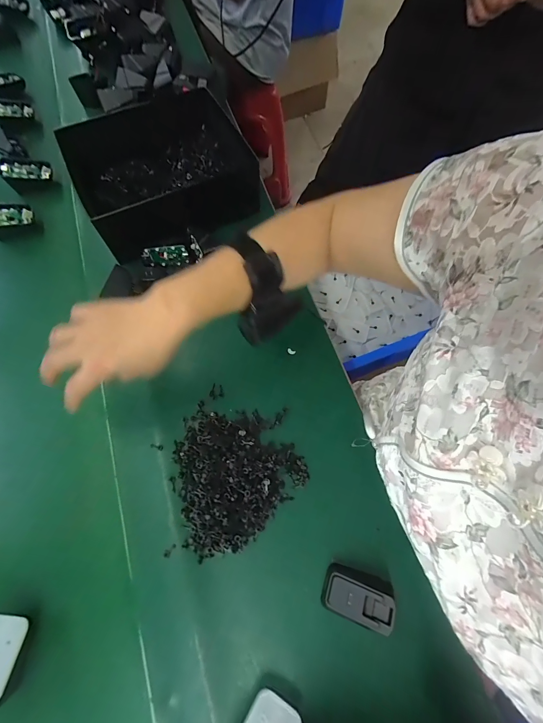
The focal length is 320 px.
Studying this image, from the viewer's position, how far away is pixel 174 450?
1.218ft

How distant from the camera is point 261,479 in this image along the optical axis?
0.354 m

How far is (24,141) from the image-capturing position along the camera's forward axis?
545mm

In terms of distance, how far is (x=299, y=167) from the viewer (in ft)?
4.614

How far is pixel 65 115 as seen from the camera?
56.5 centimetres

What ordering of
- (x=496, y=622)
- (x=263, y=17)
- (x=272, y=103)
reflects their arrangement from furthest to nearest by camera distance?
(x=272, y=103), (x=263, y=17), (x=496, y=622)

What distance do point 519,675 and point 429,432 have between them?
0.153 m

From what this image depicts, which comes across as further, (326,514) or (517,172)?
(326,514)

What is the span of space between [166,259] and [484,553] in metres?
0.458

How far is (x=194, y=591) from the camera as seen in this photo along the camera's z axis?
13.22 inches

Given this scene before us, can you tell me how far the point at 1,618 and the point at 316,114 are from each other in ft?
6.401

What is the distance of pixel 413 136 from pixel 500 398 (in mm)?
866

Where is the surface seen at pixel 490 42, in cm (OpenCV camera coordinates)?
(42.3, -61.5, 60.8)

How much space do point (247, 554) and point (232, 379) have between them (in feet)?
0.740

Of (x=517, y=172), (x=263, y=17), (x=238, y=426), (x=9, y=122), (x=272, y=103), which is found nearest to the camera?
(x=517, y=172)

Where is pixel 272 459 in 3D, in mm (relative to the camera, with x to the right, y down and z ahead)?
(1, 114, 367)

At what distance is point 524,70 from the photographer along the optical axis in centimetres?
64.5

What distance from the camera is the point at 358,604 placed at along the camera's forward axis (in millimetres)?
298

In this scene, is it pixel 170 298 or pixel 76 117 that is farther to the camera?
pixel 76 117

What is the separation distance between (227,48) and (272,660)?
4.063ft

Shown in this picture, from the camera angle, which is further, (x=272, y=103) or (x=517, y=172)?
(x=272, y=103)

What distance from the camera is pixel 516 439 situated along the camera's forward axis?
0.170 metres

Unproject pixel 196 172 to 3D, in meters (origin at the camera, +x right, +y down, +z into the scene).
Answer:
(-0.116, -0.292, 0.491)
